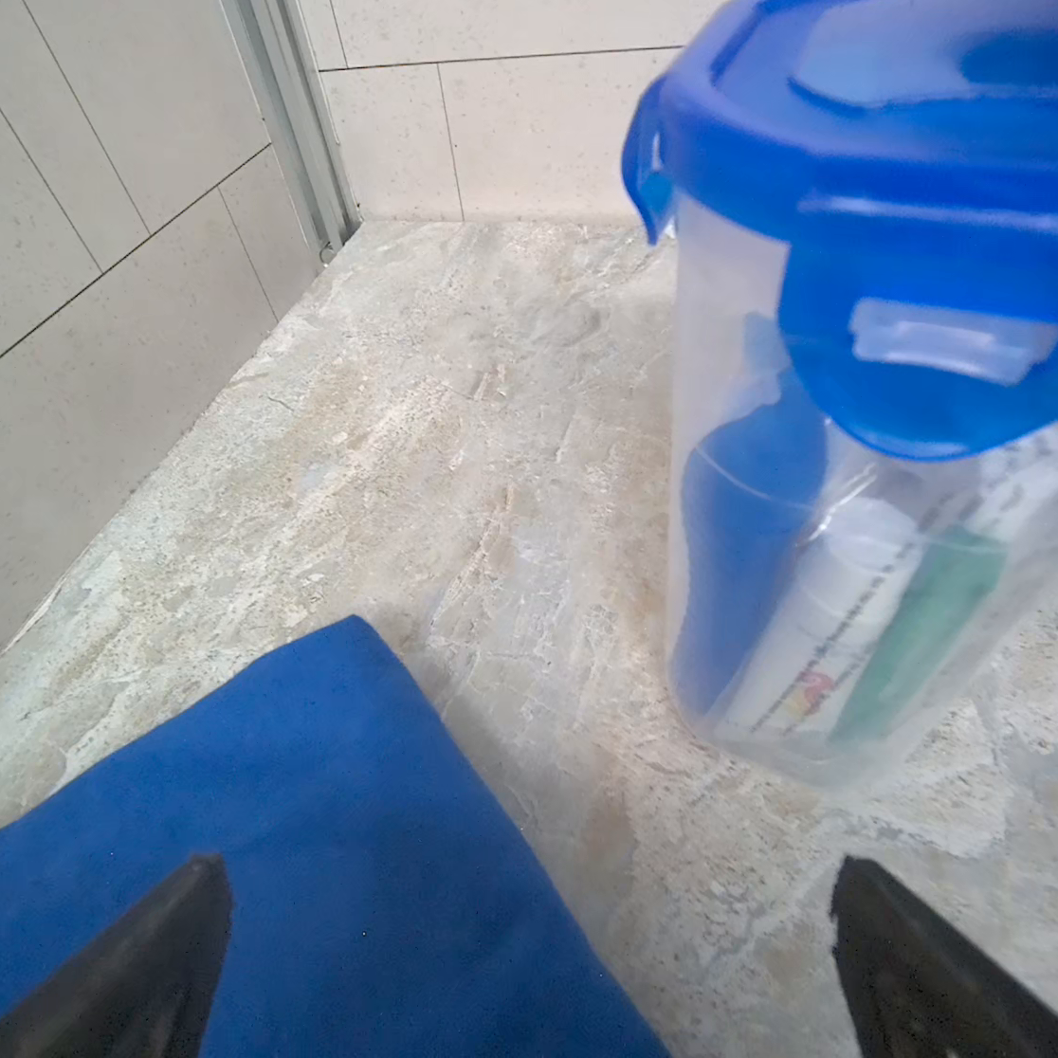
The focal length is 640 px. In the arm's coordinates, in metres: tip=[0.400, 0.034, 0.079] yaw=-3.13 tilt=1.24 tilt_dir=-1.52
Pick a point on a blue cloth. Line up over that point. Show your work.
Blue cloth: at (403, 929)
Going straight down, the gripper lands at: (553, 971)
Error right in the image ≈ -0.033 m
Error up in the image ≈ 0.008 m
Image right, in the arm's axes = (cos(yaw), sin(yaw)) = (cos(-3.13), sin(-3.13)) = (-1.000, -0.012)
Image up, in the arm's axes = (-sin(yaw), cos(yaw)) = (0.012, -1.000)
Move = error right · image right + error up · image up = -0.033 · (-1.000, -0.012) + 0.008 · (0.012, -1.000) = (0.033, -0.008) m
Goal = tip + move = (0.400, 0.034) + (0.033, -0.008) = (0.433, 0.026) m
Distance to move = √(0.033² + (-0.008)²) = 0.034 m
Already lined up (within 0.02 m)? 0.034 ≥ 0.02, so no
